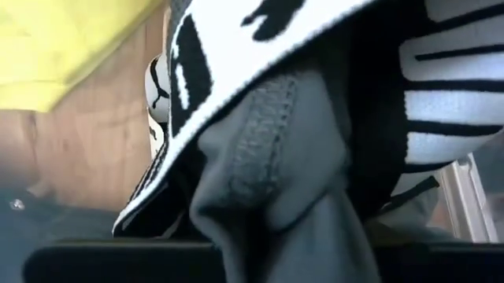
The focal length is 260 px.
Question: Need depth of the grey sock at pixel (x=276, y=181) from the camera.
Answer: 6.0cm

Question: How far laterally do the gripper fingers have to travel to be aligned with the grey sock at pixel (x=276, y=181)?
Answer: 0.5cm to the left

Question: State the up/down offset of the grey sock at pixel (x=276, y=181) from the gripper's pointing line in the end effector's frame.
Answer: 2.7cm up

